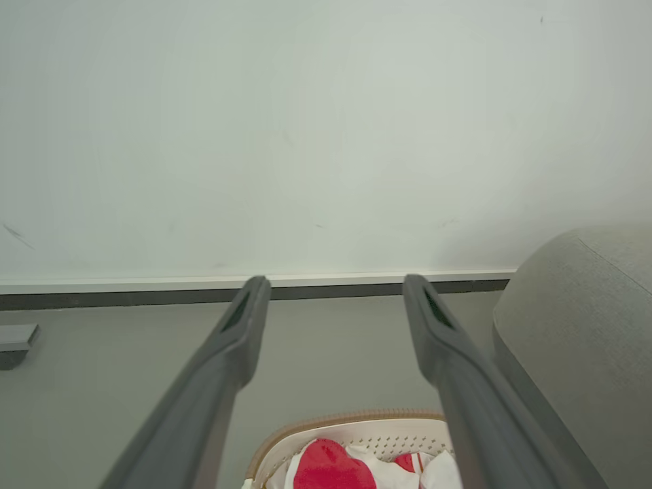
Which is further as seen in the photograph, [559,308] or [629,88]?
[629,88]

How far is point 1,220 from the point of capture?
557mm

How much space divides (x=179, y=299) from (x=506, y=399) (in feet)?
2.435

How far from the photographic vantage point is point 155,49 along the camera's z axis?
477 millimetres

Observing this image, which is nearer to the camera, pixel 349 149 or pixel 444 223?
pixel 349 149

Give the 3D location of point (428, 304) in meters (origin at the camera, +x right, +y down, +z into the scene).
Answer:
(0.029, 0.017, 0.090)

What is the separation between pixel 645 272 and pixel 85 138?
32.93 inches

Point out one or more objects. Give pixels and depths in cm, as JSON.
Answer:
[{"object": "seat", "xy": [641, 354], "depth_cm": 37.7}]

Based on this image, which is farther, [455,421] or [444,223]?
[444,223]

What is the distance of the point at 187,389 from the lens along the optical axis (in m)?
0.067

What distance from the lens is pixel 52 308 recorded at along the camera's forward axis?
659 mm

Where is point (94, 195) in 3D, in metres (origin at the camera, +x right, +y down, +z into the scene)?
(-0.398, -0.084, 0.567)

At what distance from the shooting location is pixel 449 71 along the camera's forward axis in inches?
22.28

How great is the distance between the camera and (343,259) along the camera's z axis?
0.740m

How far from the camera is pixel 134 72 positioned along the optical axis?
1.596 feet

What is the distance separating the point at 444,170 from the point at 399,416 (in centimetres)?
47.2

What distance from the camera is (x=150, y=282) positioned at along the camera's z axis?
66.9cm

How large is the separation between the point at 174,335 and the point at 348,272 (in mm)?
391
